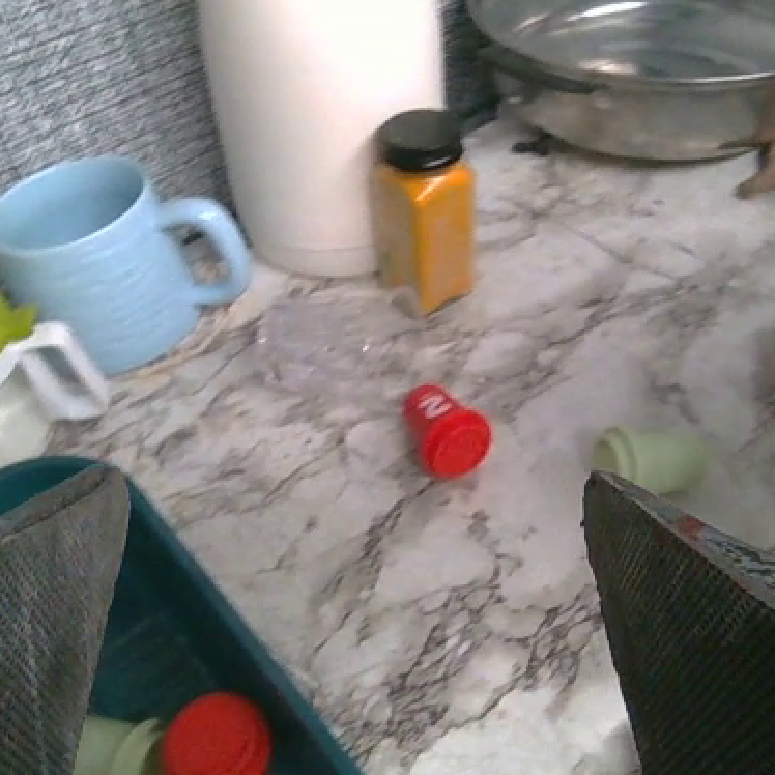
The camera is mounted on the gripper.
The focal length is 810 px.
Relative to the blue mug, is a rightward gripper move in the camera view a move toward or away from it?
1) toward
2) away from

2

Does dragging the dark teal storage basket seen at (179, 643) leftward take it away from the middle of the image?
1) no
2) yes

2

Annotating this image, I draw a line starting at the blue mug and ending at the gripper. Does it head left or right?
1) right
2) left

1

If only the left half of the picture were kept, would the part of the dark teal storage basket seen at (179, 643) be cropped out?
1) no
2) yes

1

